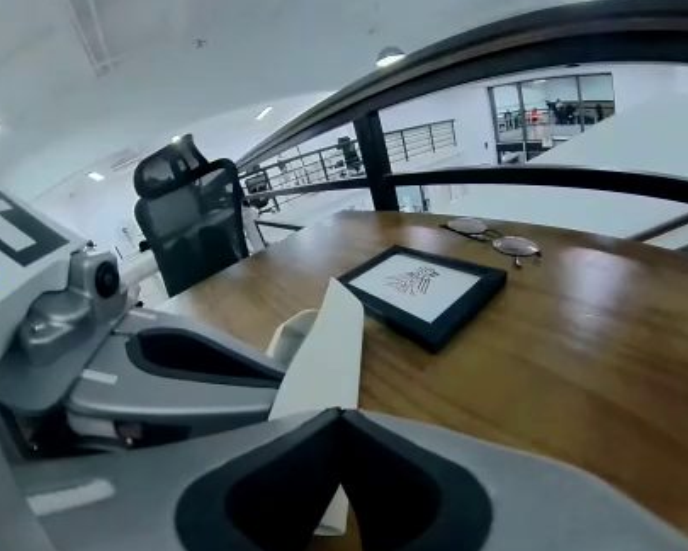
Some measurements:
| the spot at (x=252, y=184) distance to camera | 4.59 m. |
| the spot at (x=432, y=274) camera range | 0.26 m. |
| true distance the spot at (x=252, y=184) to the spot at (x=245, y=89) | 1.69 m. |
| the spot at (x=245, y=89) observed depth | 3.40 m. |
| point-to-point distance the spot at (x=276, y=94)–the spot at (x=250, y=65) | 0.69 m. |
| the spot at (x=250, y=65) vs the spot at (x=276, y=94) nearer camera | The spot at (x=250, y=65). |
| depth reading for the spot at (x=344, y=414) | 0.10 m. |
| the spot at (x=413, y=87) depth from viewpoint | 0.40 m. |
